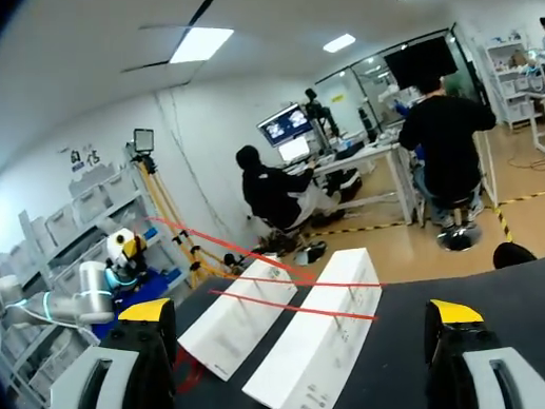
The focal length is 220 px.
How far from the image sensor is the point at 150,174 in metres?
1.994

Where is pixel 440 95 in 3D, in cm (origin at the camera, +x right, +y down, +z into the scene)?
(99.8, -68.9, 95.0)

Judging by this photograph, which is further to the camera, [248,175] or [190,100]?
[190,100]

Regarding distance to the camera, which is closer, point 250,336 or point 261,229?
point 250,336

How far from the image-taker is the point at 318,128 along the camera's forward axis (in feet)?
9.984

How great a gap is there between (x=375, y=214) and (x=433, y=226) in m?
0.780

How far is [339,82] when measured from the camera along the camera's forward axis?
4961mm

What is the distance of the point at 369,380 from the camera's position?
8.39 inches

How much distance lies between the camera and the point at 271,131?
255.3cm

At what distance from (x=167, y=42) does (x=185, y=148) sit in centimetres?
137.6

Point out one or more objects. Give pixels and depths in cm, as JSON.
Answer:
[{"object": "blocks", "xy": [312, 356], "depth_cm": 20.0}]

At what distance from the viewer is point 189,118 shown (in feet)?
9.122

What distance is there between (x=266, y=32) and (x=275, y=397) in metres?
3.329

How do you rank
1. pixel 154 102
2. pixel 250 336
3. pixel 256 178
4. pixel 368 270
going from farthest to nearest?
pixel 154 102
pixel 256 178
pixel 250 336
pixel 368 270

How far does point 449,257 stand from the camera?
1104mm

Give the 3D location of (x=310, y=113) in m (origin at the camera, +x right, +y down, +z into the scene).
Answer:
(0.530, -1.345, 3.045)

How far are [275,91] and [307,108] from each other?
5.217 feet

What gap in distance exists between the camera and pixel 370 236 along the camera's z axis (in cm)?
191.0
